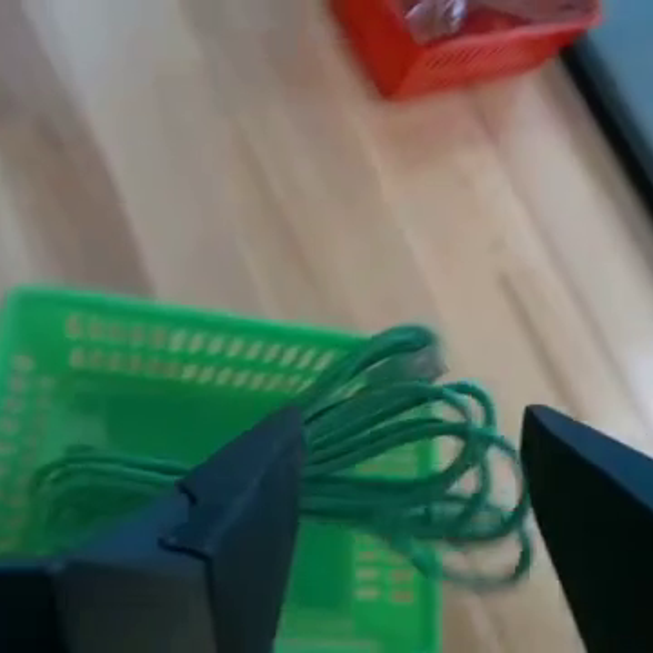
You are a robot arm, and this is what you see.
To slide the red basket at (503, 46) to the horizontal centre of the photo, which way should it move, left or right? left
In a list sorted by decreasing x-coordinate, would an object exactly at the image centre come after or before the red basket at (503, 46)? after
